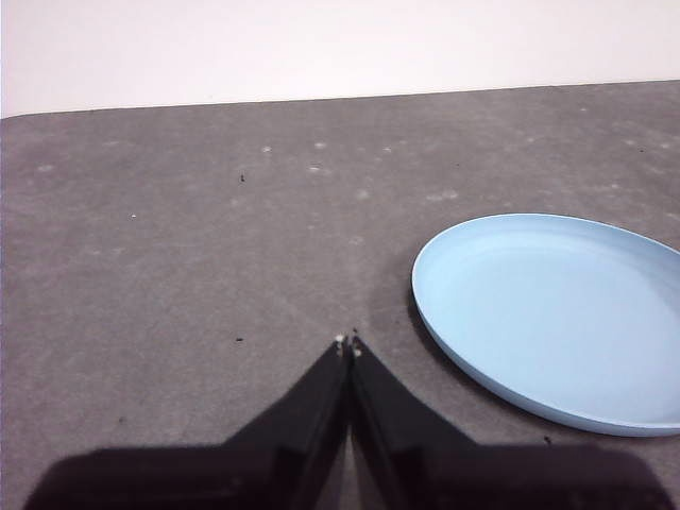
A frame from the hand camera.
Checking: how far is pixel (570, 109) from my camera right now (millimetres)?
The depth is 706 millimetres.
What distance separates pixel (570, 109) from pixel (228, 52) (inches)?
Somewhere around 19.5 inches.
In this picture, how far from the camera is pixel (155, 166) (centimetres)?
It's 52.7 centimetres away.
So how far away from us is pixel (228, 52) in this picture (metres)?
Roughly 0.680 metres.
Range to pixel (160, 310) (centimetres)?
The depth is 32.5 centimetres.
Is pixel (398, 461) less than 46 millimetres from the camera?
no
